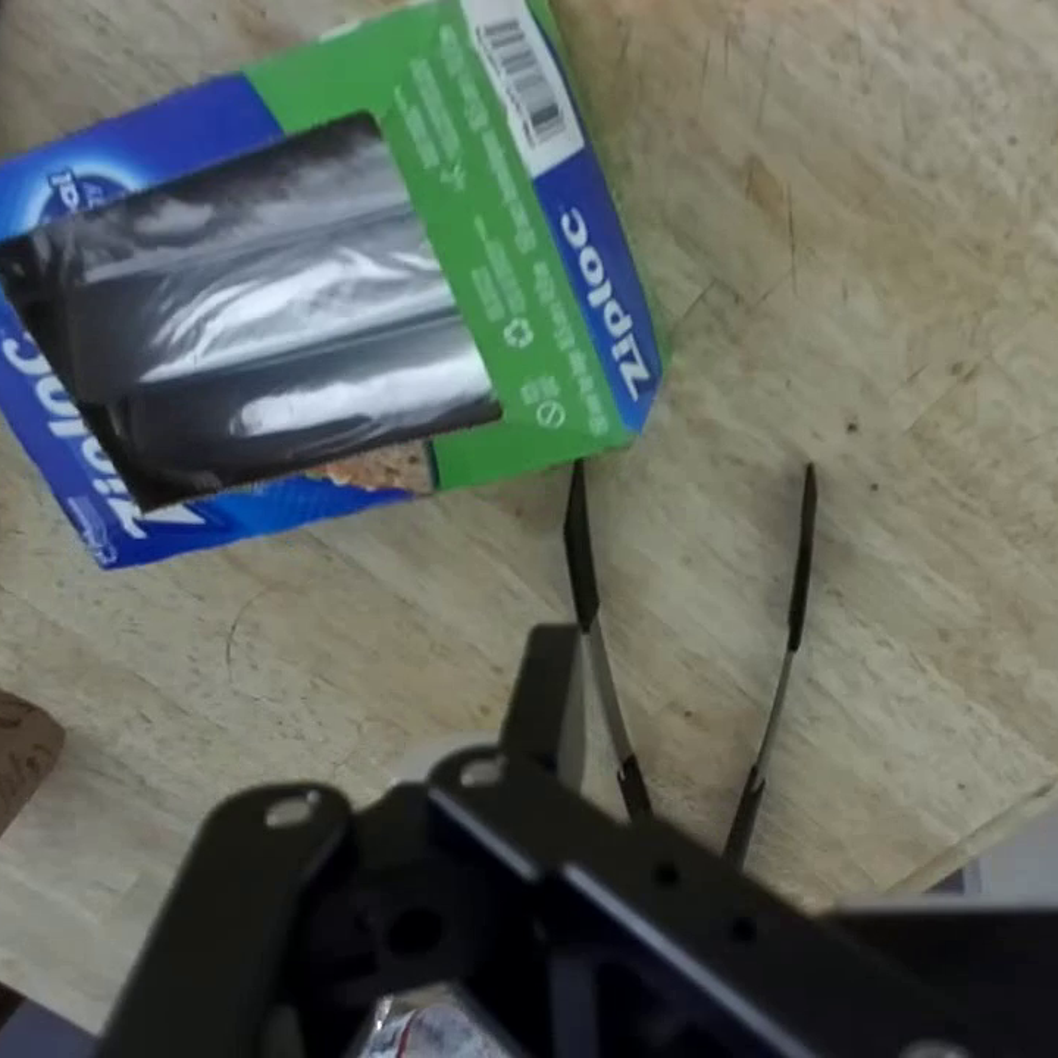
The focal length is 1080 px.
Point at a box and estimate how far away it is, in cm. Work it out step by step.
Pixel: (287, 291)
Edges: (205, 82), (349, 513)
Size in the image = sqrt((349 - 205)^2 + (513 - 82)^2) = 454 px
True size: about 12.6 cm
Depth = focal length * true size / size in the image = 1080 * 12.6 / 454 = 30.0 cm
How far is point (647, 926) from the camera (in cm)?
8.5
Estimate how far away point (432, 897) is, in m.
0.11
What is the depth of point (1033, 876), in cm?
78.3
